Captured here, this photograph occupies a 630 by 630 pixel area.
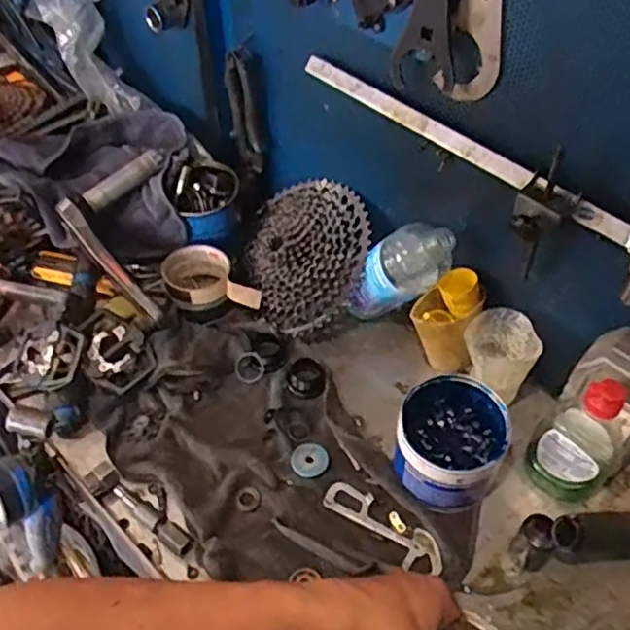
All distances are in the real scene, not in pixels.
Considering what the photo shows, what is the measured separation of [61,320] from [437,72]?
46.2 centimetres

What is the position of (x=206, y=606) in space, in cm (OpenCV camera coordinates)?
(-6.4, 17.3, 38.7)

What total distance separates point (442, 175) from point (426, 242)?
0.224 ft

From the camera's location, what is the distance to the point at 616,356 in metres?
0.56

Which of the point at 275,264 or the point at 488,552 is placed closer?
the point at 488,552

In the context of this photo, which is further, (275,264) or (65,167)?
(65,167)

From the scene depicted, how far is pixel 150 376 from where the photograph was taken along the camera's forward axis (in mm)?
709

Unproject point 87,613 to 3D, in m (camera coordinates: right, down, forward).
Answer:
(-0.125, 0.164, 0.358)

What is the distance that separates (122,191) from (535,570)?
2.039 feet

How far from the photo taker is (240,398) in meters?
0.71

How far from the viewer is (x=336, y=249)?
0.74 metres

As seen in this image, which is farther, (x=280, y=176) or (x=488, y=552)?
(x=280, y=176)

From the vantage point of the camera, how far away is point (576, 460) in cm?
59.4

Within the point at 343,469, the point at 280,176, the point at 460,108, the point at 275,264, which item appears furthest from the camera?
the point at 280,176

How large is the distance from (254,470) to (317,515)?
0.08m

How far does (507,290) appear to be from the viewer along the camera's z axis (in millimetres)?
646

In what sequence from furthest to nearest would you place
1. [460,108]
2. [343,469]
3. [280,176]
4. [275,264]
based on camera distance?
[280,176]
[275,264]
[343,469]
[460,108]

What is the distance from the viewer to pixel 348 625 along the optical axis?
40.6 centimetres

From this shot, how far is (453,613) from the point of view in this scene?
468 millimetres

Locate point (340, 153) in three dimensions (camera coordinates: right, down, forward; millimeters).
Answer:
(30, -188, 757)

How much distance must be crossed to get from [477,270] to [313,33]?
291mm

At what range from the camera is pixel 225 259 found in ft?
2.68

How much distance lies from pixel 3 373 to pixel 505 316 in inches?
21.77
